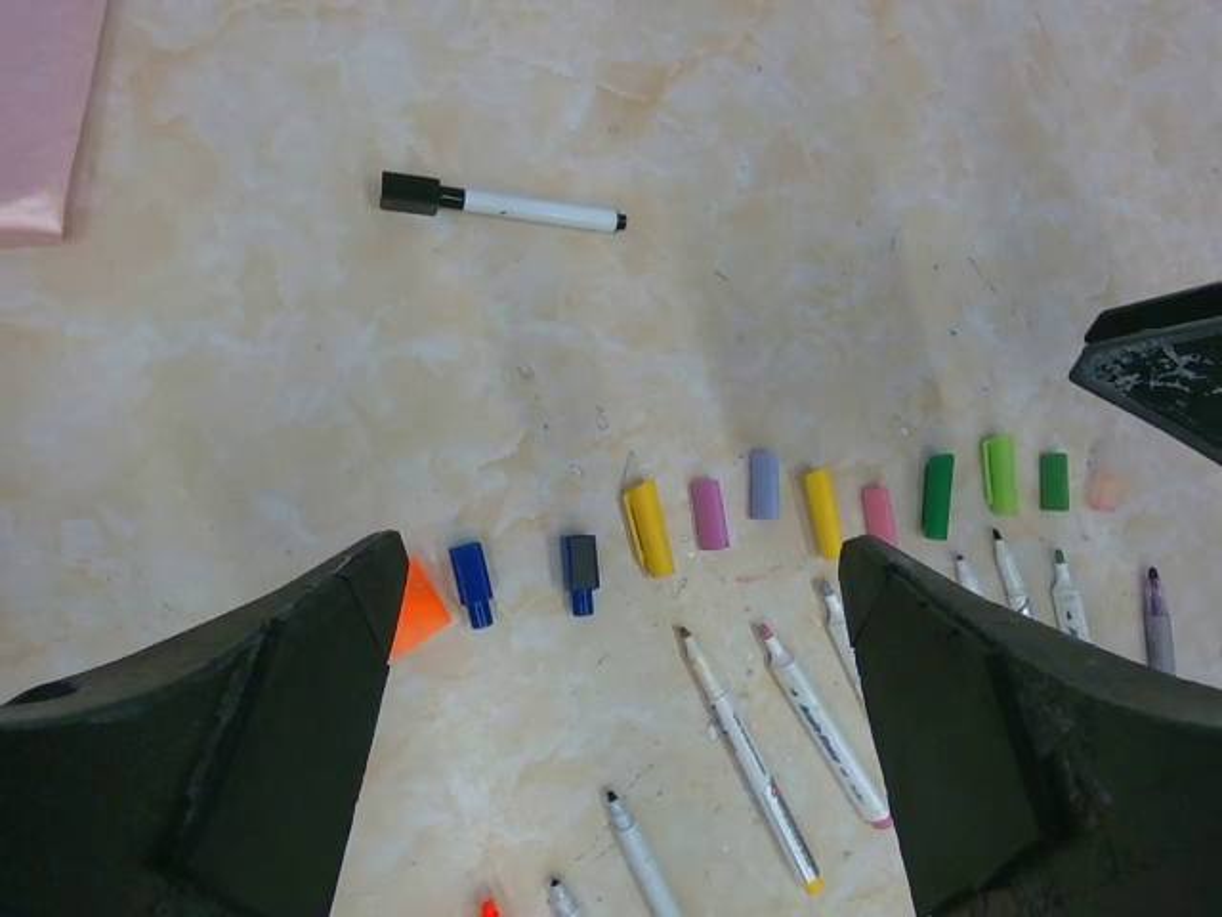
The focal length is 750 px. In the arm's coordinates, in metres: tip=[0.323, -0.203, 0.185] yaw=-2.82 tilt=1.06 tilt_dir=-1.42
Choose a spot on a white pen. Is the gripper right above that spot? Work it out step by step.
White pen: pixel (816, 717)
Going straight down, the gripper lands at: (519, 569)
Offset right in the image ≈ 0.133 m
Offset up in the image ≈ -0.065 m
Image right, in the arm's axes = (cos(yaw), sin(yaw)) = (cos(-2.82), sin(-2.82)) = (-0.949, -0.316)
Image up, in the arm's axes = (-sin(yaw), cos(yaw)) = (0.316, -0.949)
Move = offset right * image right + offset up * image up = 0.133 * (-0.949, -0.316) + (-0.065) * (0.316, -0.949) = (-0.147, 0.020) m
Goal = tip + move = (0.323, -0.203) + (-0.147, 0.020) = (0.176, -0.183) m
Length of the move = sqrt((-0.147)^2 + 0.020^2) = 0.148 m
Lined up (within 0.02 m)? 0.148 >= 0.02, so no
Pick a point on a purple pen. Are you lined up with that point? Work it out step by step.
Purple pen: pixel (1159, 648)
Going straight down, the gripper lands at: (519, 569)
Offset right in the image ≈ 0.347 m
Offset up in the image ≈ -0.043 m
Image right, in the arm's axes = (cos(yaw), sin(yaw)) = (cos(-2.82), sin(-2.82)) = (-0.949, -0.316)
Image up, in the arm's axes = (-sin(yaw), cos(yaw)) = (0.316, -0.949)
Move = offset right * image right + offset up * image up = 0.347 * (-0.949, -0.316) + (-0.043) * (0.316, -0.949) = (-0.343, -0.069) m
Goal = tip + move = (0.323, -0.203) + (-0.343, -0.069) = (-0.020, -0.272) m
Length of the move = sqrt((-0.343)^2 + (-0.069)^2) = 0.350 m
Lined up (within 0.02 m)? 0.350 >= 0.02, so no
